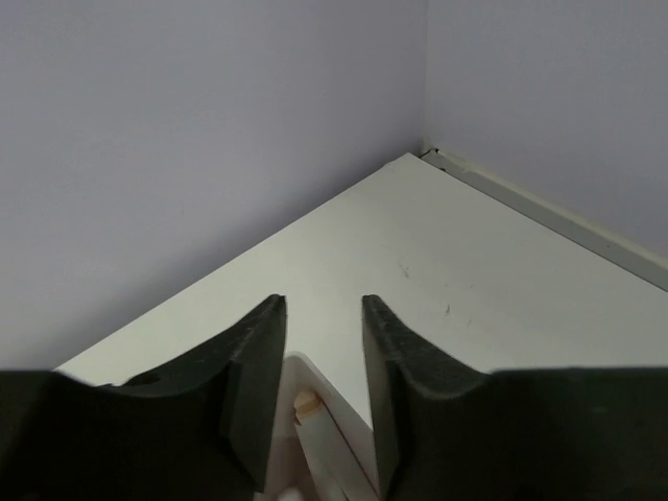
From the camera, how far is the white organizer box near (x=304, y=367)?
A. 0.377 meters
B. 0.040 meters
C. 0.178 meters
D. 0.084 meters
Answer:
C
Estimate the left/right move needed to align the gripper with the white organizer box near (x=304, y=367).
Answer:
0.008 meters to the left.
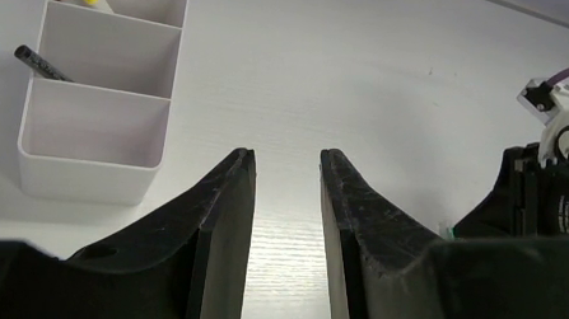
From the camera, how far is the dark pen?
A. 0.604 meters
B. 0.338 meters
Answer:
B
Estimate the left/right move needed to align the gripper with the dark pen.
A. 0.174 meters to the right
B. 0.174 meters to the left
Answer:
B
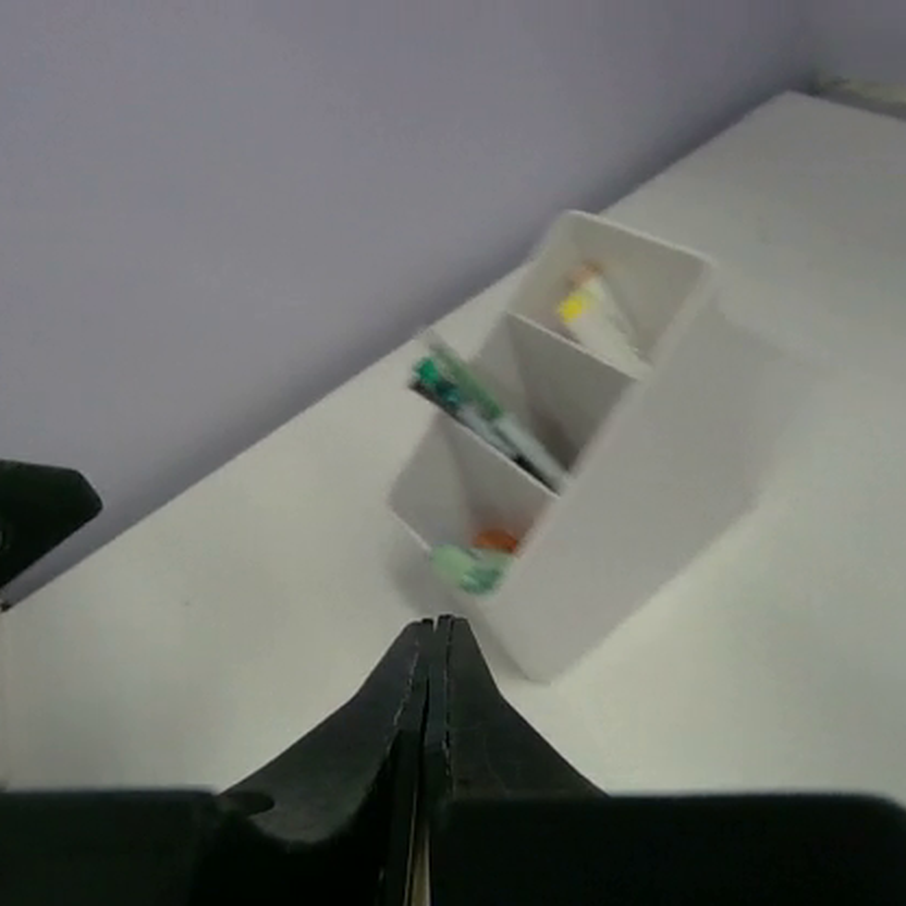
From the camera, how far is the mint-green marker near (x=467, y=567)?
A. 0.353 meters
B. 0.075 meters
C. 0.162 meters
D. 0.767 meters
Answer:
A
Estimate the left/right move needed to align the gripper with the mint-green marker near (x=467, y=567).
Answer:
0.005 meters to the right.
